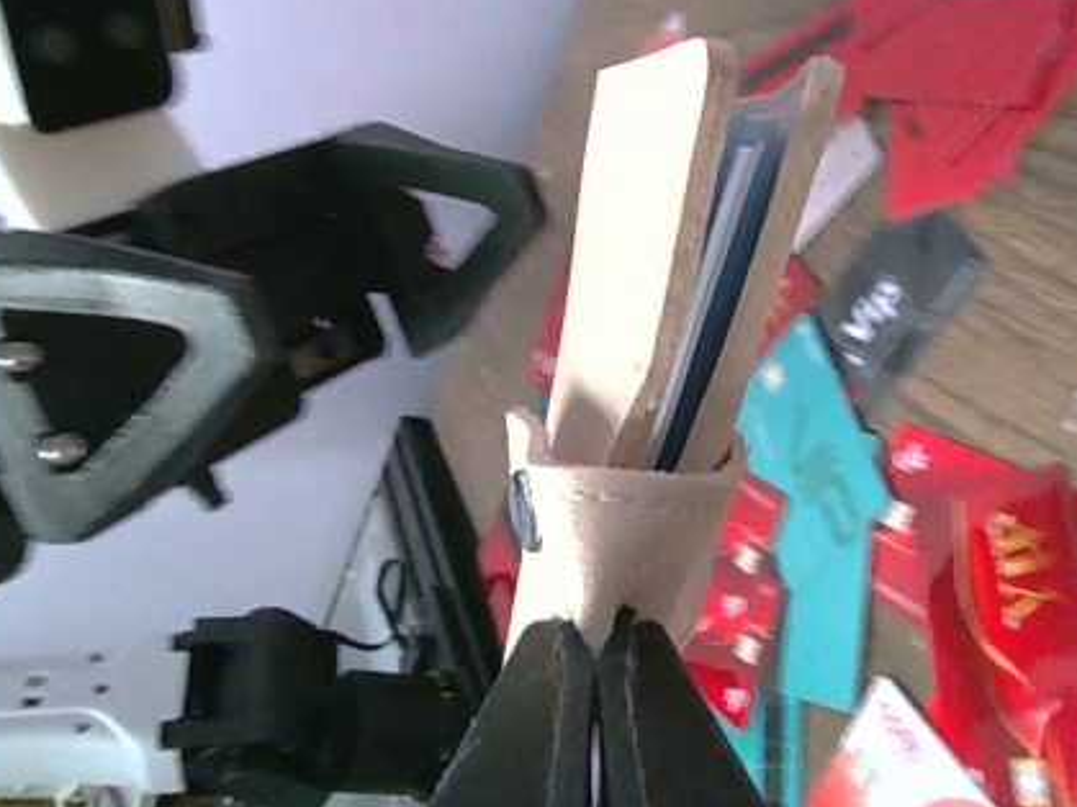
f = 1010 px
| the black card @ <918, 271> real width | 6.1 centimeters |
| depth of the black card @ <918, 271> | 32.3 centimeters |
